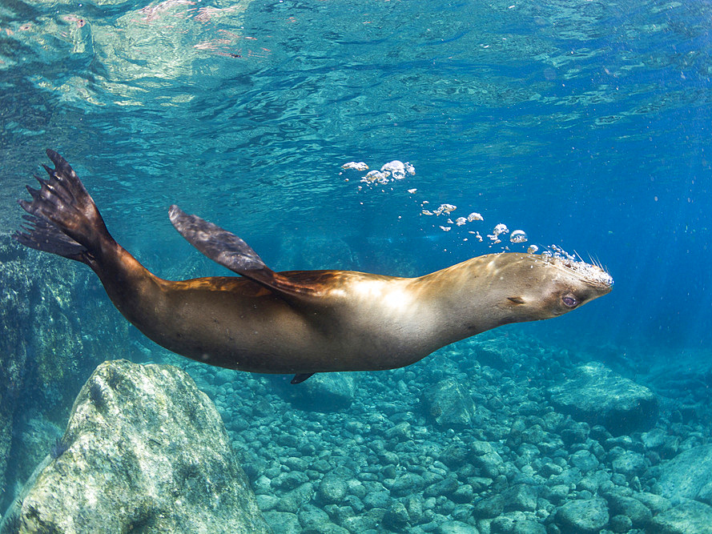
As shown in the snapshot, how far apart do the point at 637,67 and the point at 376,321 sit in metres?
15.9

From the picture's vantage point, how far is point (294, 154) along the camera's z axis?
18153 millimetres

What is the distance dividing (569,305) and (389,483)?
280 inches

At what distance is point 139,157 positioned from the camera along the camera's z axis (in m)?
16.0

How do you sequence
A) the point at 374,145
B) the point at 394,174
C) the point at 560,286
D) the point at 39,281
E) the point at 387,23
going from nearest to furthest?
the point at 560,286 < the point at 387,23 < the point at 39,281 < the point at 374,145 < the point at 394,174

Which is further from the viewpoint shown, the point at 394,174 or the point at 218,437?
the point at 394,174

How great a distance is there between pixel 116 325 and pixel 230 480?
35.9ft

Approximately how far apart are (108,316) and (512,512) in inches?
543

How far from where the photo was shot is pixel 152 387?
254 inches

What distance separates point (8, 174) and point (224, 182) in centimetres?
838

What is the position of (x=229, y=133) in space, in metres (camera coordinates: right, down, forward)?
(-4.28, -4.53, 14.96)

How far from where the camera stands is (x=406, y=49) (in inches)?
452

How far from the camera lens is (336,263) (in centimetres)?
2486

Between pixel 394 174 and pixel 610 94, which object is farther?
pixel 394 174

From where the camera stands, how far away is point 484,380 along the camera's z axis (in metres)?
15.1

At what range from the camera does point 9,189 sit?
54.0 feet

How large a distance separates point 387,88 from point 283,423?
1009 centimetres

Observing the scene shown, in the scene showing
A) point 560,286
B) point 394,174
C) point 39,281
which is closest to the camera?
point 560,286

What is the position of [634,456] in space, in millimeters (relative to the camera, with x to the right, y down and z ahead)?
(5945, 4045, 9442)

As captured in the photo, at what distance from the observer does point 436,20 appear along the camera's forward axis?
410 inches

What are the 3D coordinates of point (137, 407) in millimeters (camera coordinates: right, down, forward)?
(-2957, 1906, 5987)

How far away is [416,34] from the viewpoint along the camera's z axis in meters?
10.9

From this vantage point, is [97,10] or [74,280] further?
[74,280]
